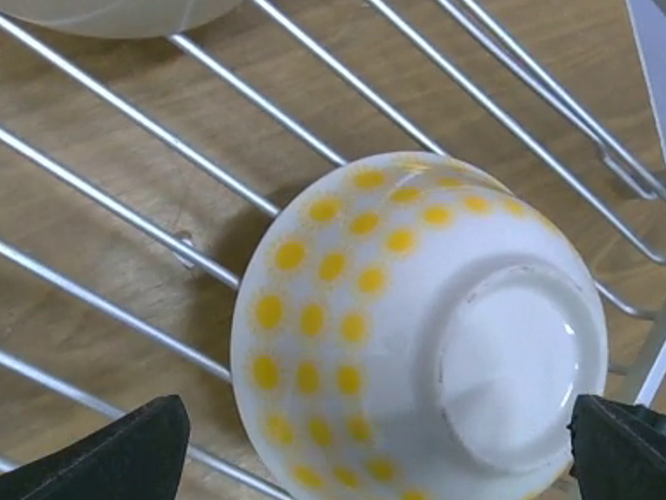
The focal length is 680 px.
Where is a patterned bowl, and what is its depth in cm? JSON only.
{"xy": [420, 333], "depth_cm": 16.1}
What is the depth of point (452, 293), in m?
0.16
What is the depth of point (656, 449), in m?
0.11
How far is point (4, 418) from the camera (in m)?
0.20
